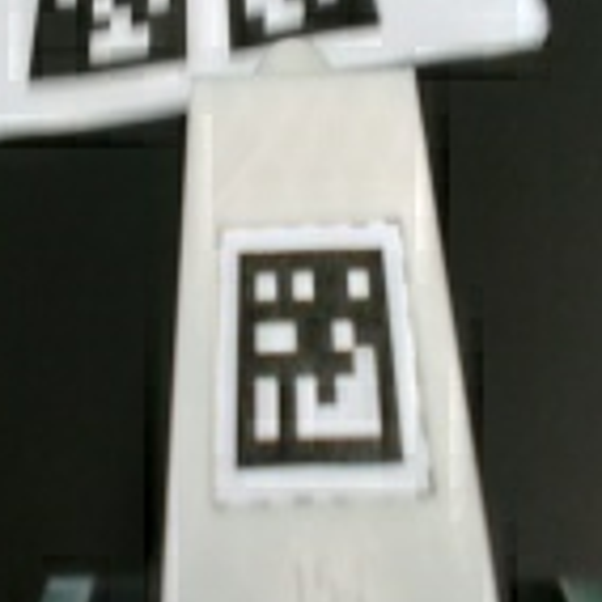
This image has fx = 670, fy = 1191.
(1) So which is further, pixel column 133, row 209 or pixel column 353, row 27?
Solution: Pixel column 353, row 27
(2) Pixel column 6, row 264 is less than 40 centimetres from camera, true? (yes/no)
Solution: Yes
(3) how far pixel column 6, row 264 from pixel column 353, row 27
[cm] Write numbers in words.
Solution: Eleven centimetres
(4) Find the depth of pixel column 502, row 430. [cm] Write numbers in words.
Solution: Fifteen centimetres
